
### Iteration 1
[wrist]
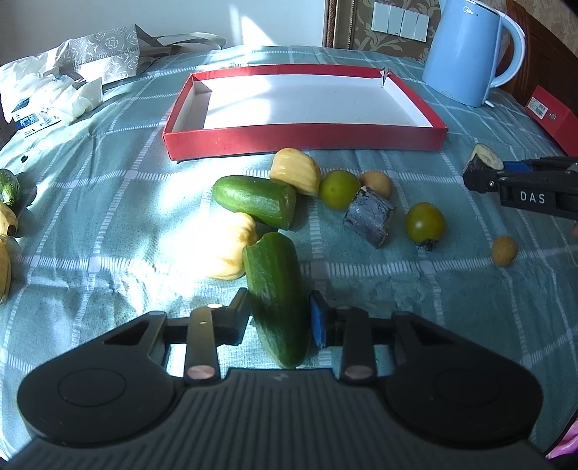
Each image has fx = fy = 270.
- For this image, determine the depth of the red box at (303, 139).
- About 0.255 metres

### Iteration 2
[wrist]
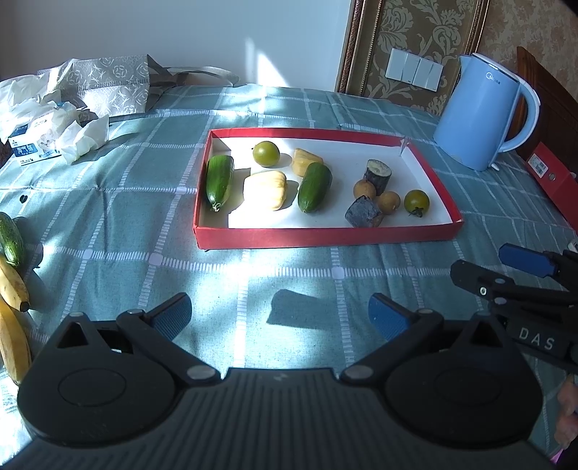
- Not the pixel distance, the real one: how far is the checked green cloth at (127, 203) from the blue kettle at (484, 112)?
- About 0.625 metres
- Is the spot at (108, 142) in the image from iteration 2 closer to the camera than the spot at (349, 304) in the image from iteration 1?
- No
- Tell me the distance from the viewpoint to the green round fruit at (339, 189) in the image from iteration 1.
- About 0.199 metres
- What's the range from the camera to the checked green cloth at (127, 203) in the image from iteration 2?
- About 0.291 metres
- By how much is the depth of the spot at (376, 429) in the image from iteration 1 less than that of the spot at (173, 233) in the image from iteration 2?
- 0.229 metres
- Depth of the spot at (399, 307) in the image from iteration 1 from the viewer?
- About 0.169 metres
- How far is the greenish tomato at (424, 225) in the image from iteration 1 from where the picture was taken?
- About 0.185 metres
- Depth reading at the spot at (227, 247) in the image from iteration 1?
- About 0.174 metres
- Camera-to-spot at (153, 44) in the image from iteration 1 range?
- About 0.480 metres
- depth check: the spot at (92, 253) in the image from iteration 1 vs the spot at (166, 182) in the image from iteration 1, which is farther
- The spot at (166, 182) in the image from iteration 1
